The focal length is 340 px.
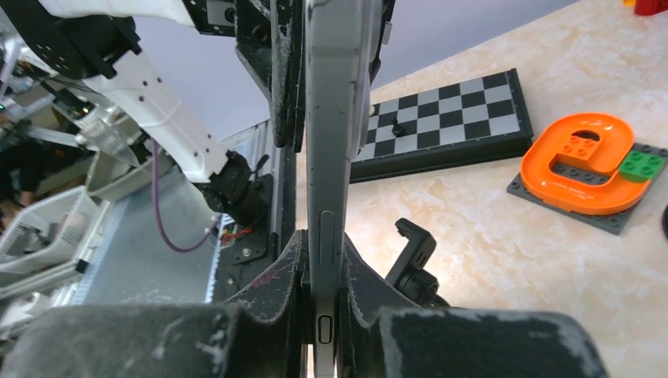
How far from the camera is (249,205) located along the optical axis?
23.60 inches

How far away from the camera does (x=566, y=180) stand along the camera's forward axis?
402mm

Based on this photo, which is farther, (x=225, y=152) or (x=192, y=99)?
(x=192, y=99)

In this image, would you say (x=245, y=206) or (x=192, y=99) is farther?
(x=192, y=99)

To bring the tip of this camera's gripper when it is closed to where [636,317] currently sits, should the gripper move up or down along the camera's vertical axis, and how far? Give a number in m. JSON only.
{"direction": "down", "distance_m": 0.100}

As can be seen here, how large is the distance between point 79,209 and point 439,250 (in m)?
0.968

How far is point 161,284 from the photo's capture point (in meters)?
0.638

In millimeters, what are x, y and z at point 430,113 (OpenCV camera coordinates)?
(159, -128, 563)

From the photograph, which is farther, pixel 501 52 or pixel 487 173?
pixel 501 52

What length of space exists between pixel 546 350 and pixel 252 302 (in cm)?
5.7

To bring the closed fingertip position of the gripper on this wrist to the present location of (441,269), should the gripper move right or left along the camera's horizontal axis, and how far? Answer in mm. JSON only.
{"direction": "right", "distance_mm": 140}

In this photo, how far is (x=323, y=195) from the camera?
7.7cm

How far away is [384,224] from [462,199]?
0.118 m

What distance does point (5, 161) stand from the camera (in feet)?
7.022

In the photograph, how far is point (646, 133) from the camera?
425 millimetres

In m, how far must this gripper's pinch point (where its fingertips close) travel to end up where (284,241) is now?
0.451

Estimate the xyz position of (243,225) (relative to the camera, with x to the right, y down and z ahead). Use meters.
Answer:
(-0.166, 0.062, 0.620)

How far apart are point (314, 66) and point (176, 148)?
47.1 cm

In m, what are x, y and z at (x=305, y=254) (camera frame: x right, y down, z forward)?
(-0.009, 0.021, 0.111)

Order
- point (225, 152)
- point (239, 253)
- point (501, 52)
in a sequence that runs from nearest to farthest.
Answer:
point (225, 152) → point (239, 253) → point (501, 52)

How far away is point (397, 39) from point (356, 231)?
44.8 cm

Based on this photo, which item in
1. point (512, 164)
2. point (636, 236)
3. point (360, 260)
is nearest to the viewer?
point (360, 260)

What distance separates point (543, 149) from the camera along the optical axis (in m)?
0.445

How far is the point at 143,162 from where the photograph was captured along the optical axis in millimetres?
882

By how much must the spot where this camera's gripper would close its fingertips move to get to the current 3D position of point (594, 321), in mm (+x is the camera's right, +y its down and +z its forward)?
(260, 108, 183)

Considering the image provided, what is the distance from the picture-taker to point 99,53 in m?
0.372

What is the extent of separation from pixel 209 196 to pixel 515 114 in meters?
0.479
